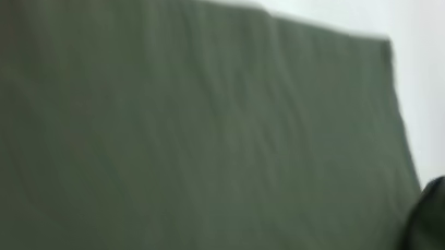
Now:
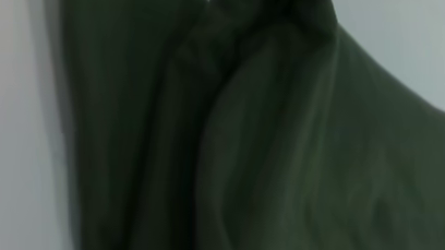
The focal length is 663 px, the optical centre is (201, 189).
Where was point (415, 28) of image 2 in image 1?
out of view
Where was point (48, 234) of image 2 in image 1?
out of view
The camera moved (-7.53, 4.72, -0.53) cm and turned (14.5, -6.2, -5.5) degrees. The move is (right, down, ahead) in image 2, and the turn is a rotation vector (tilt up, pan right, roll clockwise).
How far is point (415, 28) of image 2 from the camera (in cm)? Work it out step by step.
Same point in image 1: out of view, so can't triangulate
Estimated depth ≈ 45.9 cm
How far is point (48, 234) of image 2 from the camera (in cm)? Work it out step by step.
Same point in image 1: out of view, so can't triangulate
Estimated depth ≈ 19.0 cm
